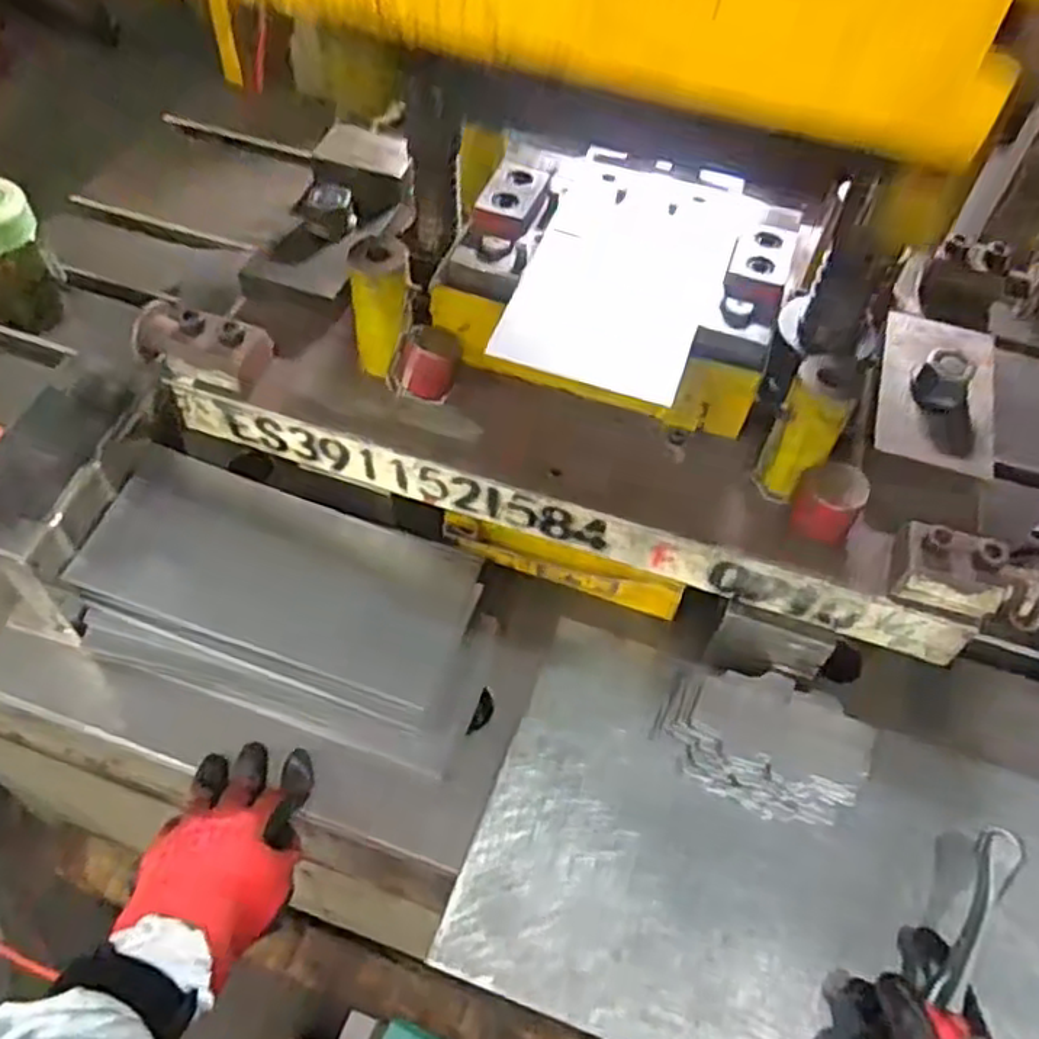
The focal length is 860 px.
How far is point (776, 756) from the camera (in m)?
0.580
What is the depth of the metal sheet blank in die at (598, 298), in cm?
59.3
